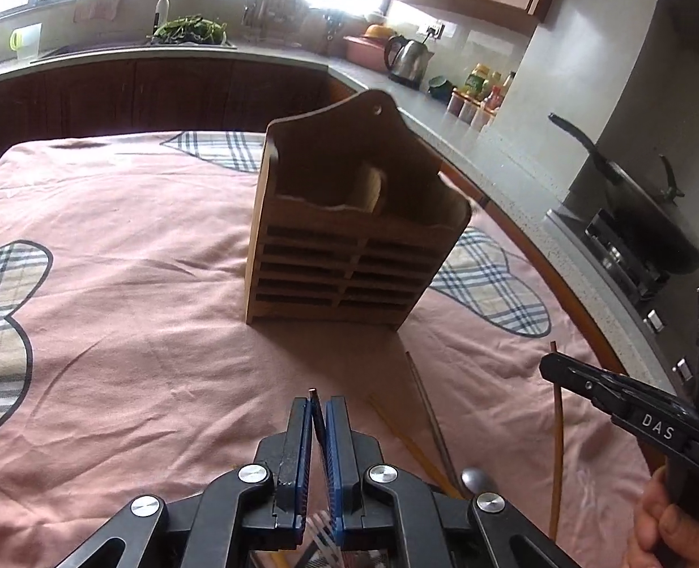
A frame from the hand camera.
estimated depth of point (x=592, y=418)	12.1 in
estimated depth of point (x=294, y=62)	43.8 in
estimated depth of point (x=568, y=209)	29.7 in
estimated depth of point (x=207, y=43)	41.9 in
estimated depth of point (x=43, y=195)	11.4 in
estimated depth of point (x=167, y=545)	1.8 in
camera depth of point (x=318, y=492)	7.4 in
